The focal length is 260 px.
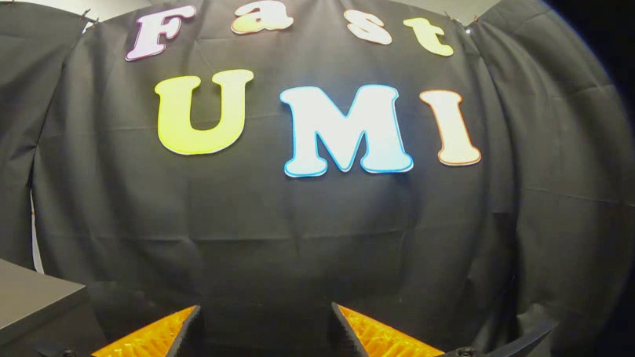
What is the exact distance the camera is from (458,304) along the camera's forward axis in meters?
0.682

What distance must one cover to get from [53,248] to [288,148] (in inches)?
33.92

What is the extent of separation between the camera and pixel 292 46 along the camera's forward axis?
0.768m

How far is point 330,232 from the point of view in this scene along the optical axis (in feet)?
2.217

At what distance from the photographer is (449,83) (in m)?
0.805

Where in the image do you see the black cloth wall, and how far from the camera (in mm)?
(264,232), 665 mm

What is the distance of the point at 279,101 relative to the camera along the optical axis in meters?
0.730

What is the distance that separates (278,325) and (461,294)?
0.620m

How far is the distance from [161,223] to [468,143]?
3.310ft

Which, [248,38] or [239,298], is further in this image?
[248,38]

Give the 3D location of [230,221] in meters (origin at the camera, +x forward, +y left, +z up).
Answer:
(0.664, 0.237, -0.133)

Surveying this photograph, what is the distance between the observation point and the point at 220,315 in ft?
2.004

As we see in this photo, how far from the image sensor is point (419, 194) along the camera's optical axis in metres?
0.714

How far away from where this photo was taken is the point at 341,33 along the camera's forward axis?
0.798 metres

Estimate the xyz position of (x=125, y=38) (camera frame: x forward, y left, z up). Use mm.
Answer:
(677, 718, 712)

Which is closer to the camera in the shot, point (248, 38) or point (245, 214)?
point (245, 214)

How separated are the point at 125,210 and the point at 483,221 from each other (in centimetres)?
113.7
